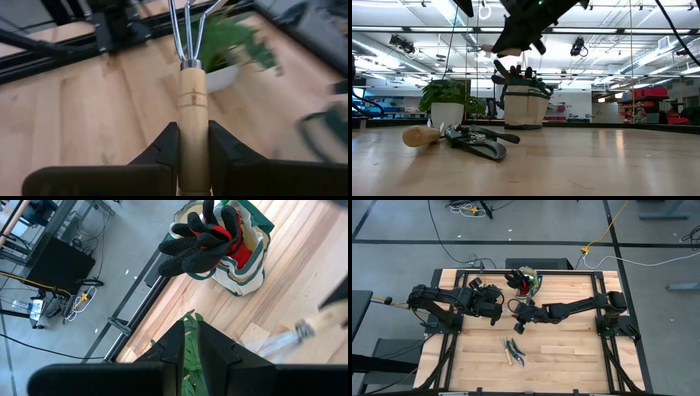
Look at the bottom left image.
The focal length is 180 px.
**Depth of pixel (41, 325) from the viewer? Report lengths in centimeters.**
It's roughly 240.1 centimeters from the lens.

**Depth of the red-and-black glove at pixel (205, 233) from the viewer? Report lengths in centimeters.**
It's roughly 26.4 centimeters from the lens.

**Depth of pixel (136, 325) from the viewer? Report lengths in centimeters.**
It's roughly 51.6 centimeters from the lens.

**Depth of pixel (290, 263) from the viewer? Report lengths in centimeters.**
It's roughly 37.0 centimeters from the lens.

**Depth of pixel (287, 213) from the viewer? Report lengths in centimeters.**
It's roughly 40.7 centimeters from the lens.

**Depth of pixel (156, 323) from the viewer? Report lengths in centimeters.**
It's roughly 49.1 centimeters from the lens.

